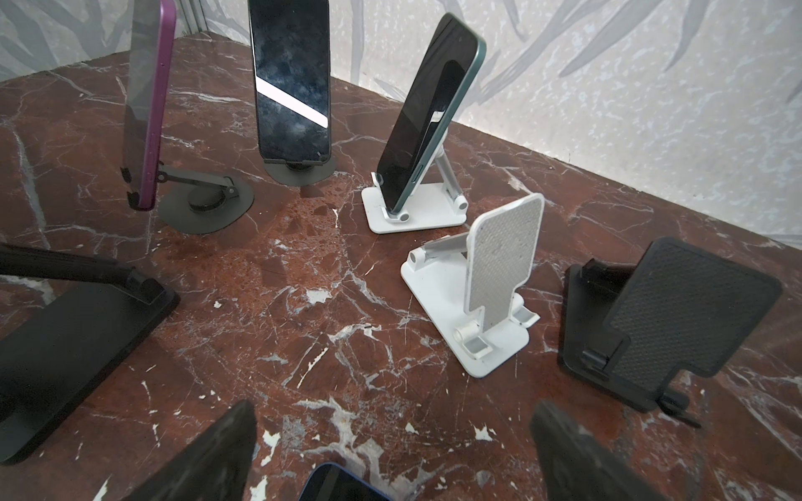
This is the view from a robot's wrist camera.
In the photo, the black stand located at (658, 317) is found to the right of the gripper.
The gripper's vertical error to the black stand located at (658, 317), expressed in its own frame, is 1.1 inches down.
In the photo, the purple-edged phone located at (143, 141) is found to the left of the gripper.
